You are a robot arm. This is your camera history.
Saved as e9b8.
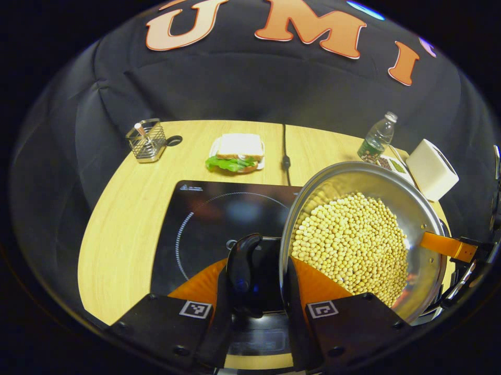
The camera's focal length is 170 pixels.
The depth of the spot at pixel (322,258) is 14.9 cm.
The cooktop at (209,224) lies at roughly 22.8 cm from the camera.
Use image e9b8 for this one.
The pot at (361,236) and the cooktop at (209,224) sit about 20.7 cm from each other.
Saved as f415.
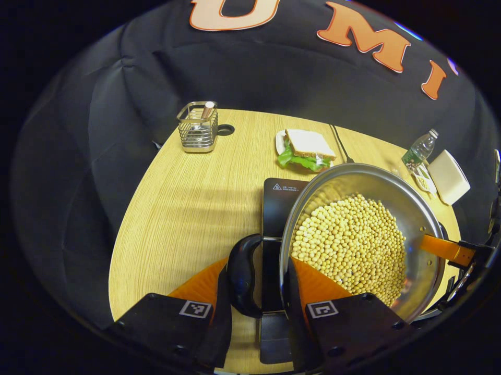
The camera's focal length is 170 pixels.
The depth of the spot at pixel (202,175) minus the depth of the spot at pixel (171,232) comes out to 7.7 cm.
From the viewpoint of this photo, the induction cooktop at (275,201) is 22.8 cm away.
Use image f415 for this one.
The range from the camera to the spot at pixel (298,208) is 13.4 cm.
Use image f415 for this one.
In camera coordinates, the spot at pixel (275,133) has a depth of 42.0 cm.
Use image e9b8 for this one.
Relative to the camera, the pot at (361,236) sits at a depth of 16.8 cm.
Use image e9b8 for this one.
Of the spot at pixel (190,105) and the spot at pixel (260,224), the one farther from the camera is the spot at pixel (190,105).
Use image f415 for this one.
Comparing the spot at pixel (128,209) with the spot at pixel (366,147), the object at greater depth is the spot at pixel (366,147).
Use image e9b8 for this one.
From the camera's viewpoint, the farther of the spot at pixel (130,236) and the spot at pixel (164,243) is the spot at pixel (130,236).
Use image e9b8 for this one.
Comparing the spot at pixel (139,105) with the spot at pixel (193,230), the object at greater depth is the spot at pixel (139,105).
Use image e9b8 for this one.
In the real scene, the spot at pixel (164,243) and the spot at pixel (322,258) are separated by 20.8 cm, point to point.
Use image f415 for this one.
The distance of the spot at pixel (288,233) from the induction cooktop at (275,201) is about 10.9 cm.
